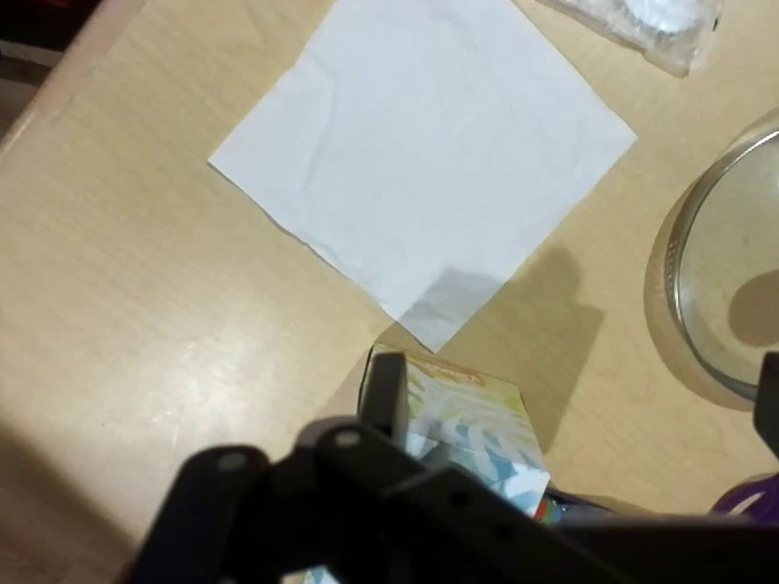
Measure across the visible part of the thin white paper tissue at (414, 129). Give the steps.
Actual size ≈ 20.0 cm
Edge pixels: (311, 38), (541, 241)
Apparent size = √((541 - 311)² + (241 - 38)²) = 307 px
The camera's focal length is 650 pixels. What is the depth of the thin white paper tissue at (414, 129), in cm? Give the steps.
Distance = focal length · actual size / apparent size = 650 · 20.0 / 307 = 42.3 cm
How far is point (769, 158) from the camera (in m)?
0.452
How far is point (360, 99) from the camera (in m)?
0.423
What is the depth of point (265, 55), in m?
0.412
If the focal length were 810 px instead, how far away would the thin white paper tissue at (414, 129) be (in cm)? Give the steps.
Distance = focal length · actual size / apparent size = 810 · 20.0 / 307 = 52.8 cm
